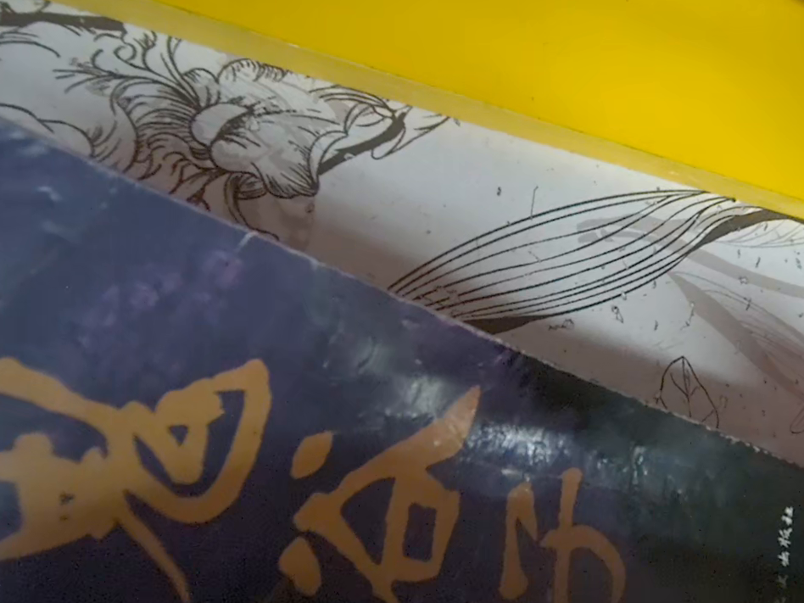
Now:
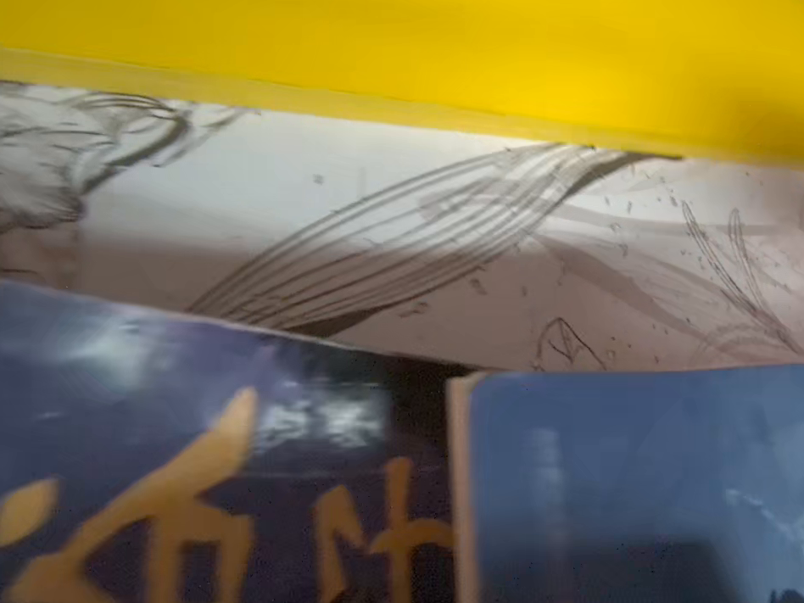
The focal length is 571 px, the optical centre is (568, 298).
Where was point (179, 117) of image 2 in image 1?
[397, 117]
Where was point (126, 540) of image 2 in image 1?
[375, 494]
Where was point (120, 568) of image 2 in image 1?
[368, 516]
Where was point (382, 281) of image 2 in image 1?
[539, 294]
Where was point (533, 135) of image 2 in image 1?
[683, 180]
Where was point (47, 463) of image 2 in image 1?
[331, 419]
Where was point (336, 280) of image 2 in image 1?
[501, 285]
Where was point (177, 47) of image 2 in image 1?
[408, 58]
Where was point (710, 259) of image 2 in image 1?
out of view
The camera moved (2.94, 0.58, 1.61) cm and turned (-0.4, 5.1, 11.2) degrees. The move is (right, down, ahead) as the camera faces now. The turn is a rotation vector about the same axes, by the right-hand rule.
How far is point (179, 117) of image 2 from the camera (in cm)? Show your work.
In image 1: (397, 117)
Lens distortion: small, but non-square pixels can throw off triangulation
Depth ≈ 16.4 cm
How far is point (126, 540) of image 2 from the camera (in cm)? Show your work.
In image 1: (375, 494)
Lens distortion: small, but non-square pixels can throw off triangulation
Depth ≈ 8.6 cm
